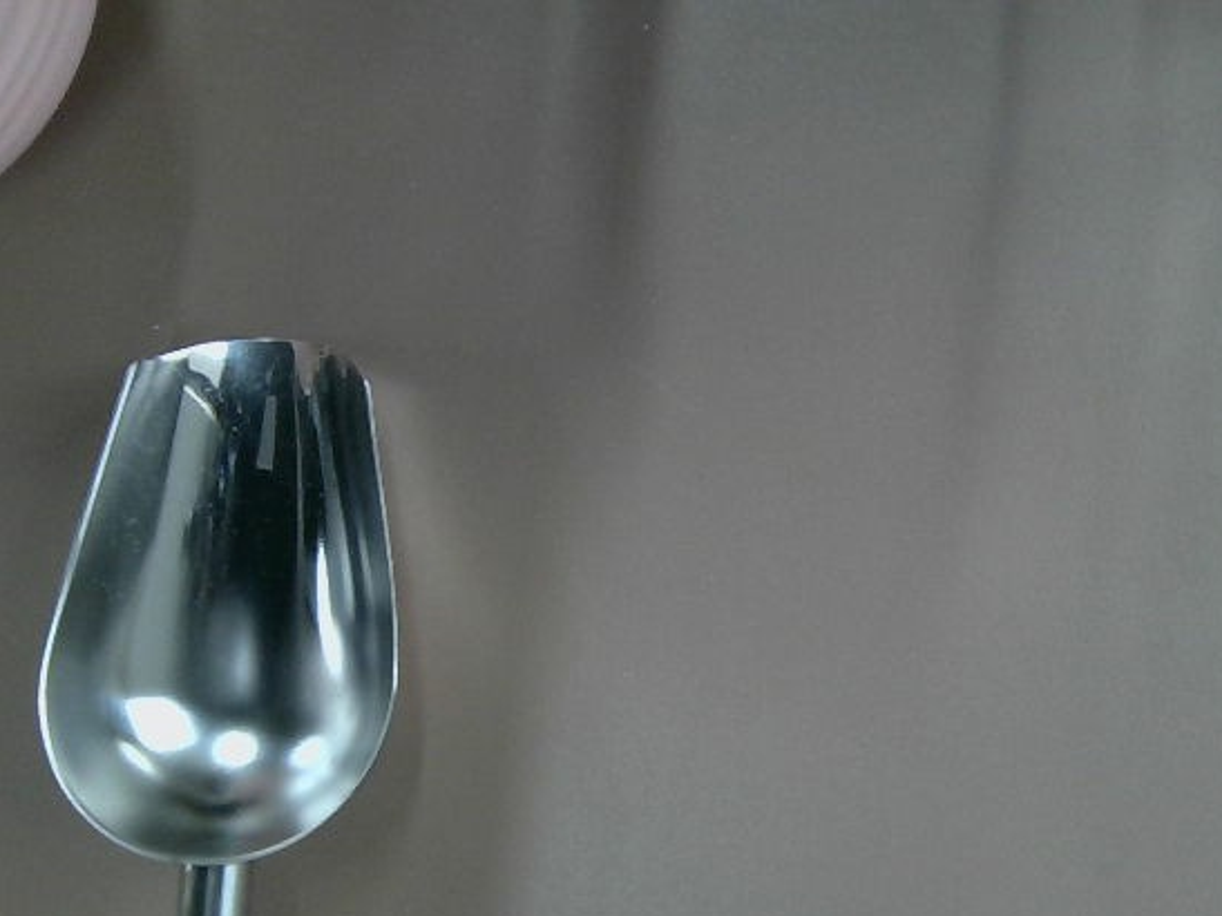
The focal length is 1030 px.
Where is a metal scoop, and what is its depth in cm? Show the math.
Pixel: (217, 669)
Opposite edges: (46, 657), (379, 744)
Apparent span = √((379 − 46)² + (744 − 657)²) = 344 px
Actual span ≈ 9.2 cm
Distance from the camera = focal length × actual span ÷ apparent span = 1030 × 9.2 ÷ 344 = 27.5 cm
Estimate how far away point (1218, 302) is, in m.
0.301
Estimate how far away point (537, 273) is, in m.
0.303
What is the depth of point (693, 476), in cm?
30.7
